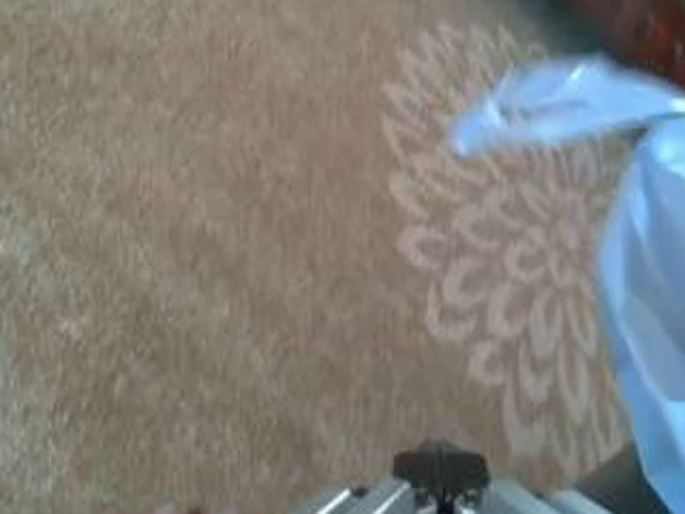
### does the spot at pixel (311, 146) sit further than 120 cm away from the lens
No.

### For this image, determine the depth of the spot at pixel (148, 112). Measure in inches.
20.6 in.

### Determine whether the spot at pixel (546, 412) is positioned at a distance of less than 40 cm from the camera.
No.

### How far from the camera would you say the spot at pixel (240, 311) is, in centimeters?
49.3 cm.

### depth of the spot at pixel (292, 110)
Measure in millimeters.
593 mm.

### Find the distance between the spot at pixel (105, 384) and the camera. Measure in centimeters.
42.9 cm.

